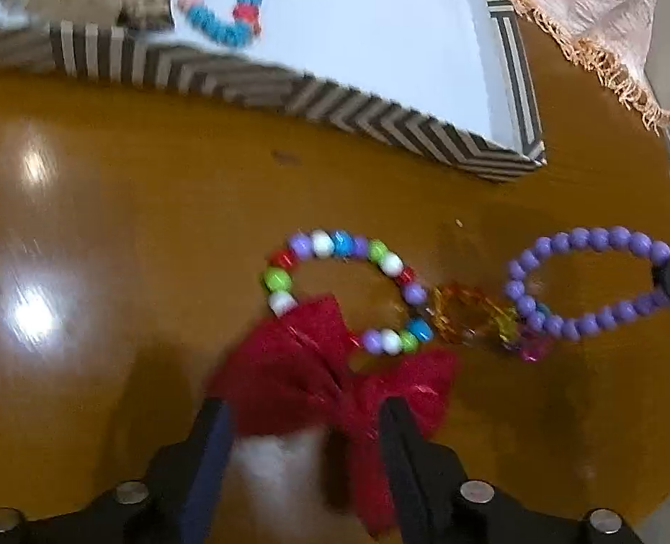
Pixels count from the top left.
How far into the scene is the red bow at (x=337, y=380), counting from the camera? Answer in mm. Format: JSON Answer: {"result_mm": 158}
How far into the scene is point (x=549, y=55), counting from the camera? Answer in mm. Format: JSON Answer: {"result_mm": 343}
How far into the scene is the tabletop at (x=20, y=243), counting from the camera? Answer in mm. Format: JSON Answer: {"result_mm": 137}
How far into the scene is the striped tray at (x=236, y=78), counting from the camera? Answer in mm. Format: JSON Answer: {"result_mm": 165}
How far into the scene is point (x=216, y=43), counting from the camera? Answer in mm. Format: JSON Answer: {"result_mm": 187}
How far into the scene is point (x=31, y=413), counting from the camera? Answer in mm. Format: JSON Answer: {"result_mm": 127}
